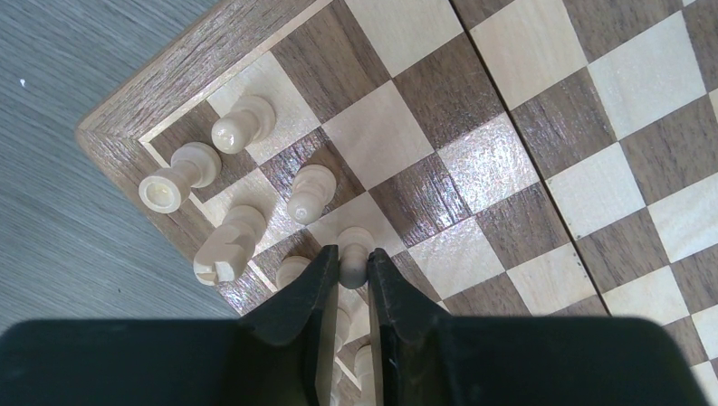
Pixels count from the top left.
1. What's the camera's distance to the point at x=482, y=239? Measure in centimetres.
15.8 centimetres.
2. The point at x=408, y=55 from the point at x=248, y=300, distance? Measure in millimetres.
125 millimetres.
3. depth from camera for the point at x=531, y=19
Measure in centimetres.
12.4 centimetres.
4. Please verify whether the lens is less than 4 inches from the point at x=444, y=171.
No.
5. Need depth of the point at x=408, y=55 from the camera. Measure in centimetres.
13.0 centimetres.
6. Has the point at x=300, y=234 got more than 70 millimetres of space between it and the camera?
Yes.
